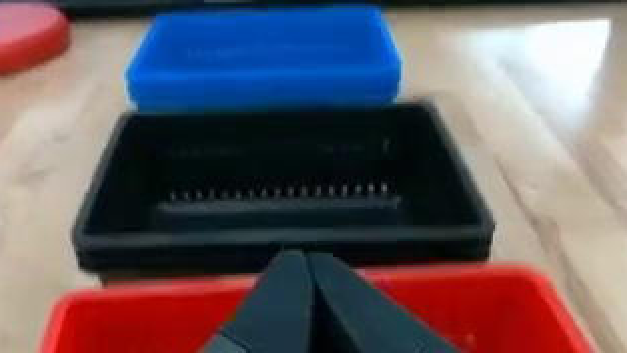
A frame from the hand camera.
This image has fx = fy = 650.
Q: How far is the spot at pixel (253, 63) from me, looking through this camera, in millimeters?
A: Roughly 454 mm from the viewpoint.
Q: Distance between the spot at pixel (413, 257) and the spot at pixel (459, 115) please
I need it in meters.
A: Somewhere around 0.25 m.
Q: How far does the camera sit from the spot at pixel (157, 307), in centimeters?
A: 20 cm from the camera.
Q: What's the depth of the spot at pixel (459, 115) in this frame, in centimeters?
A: It's about 47 cm away.
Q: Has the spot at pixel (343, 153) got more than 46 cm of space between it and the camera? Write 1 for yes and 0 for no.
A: 0
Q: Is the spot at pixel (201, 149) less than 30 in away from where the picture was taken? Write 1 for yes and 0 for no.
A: 1
